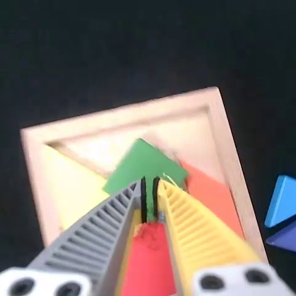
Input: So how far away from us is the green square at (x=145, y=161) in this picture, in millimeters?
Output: 163 millimeters
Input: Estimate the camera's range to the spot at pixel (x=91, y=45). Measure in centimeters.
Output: 18.3 centimeters
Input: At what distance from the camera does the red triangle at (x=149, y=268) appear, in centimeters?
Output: 16.5 centimeters
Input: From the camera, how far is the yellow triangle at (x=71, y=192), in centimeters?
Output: 16.6 centimeters
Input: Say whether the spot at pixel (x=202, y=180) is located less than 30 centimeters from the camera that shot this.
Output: Yes
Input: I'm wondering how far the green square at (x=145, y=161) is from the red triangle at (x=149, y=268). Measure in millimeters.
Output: 62 millimeters
